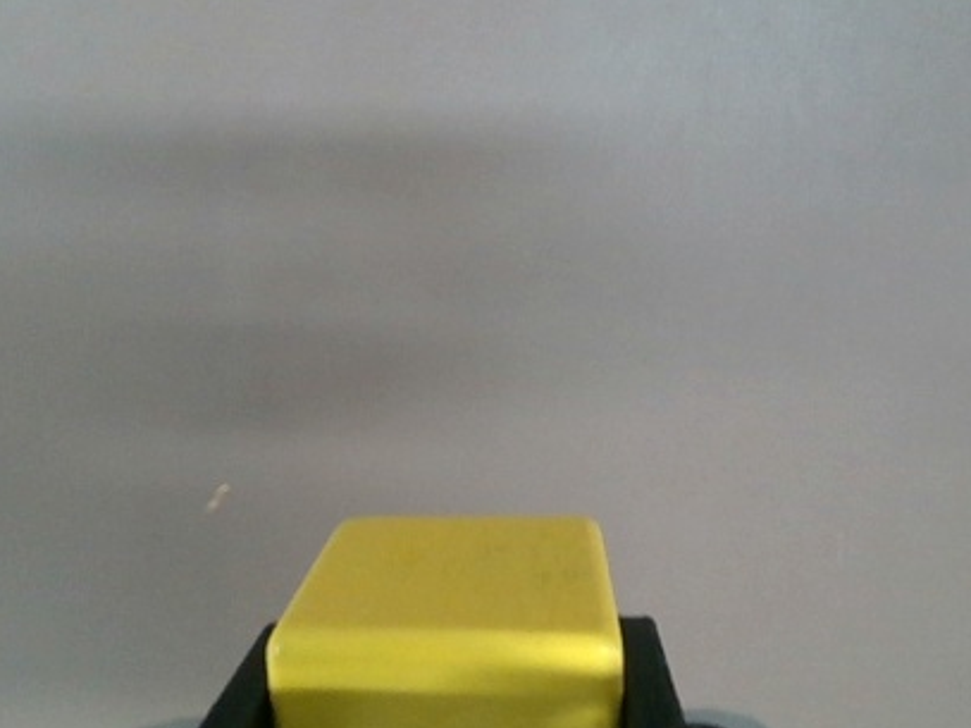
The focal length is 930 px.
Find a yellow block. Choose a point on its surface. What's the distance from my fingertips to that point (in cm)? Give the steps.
Where the fingertips would meet: at (458, 662), depth ≈ 16.4 cm
Yellow block: at (447, 657), depth ≈ 12.7 cm
Forward = object depth - fingertip depth = 12.7 - 16.4 = -3.7 cm
Right of the fingertips ≈ 0.1 cm
Down from the fingertips ≈ -1.4 cm
Straight-line distance = sqrt(forward^2 + right^2 + down^2) = sqrt((-3.7)^2 + 0.1^2 + (-1.4)^2) = 4.0 cm
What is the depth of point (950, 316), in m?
0.422
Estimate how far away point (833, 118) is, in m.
0.403
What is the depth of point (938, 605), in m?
0.457
